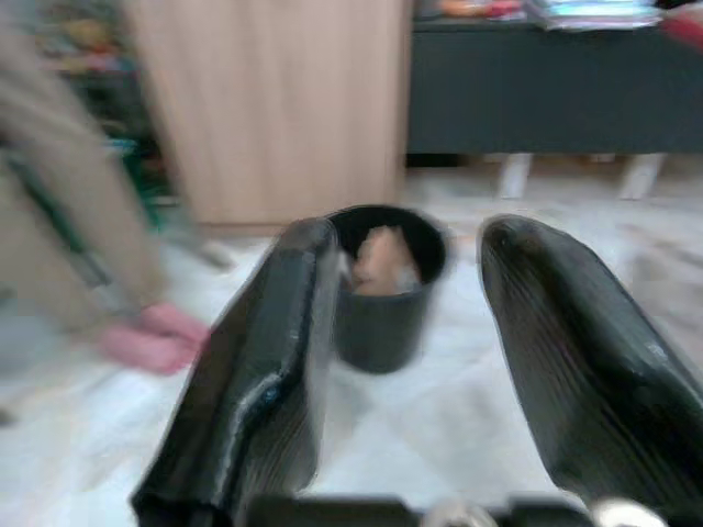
The camera is separated from the surface at (356, 88) by 40.3 inches.
Between the surface at (343, 113) and the surface at (417, 370), the distance is 24.4 inches.
The distance between the lens and the surface at (167, 338) is 40.5 inches.
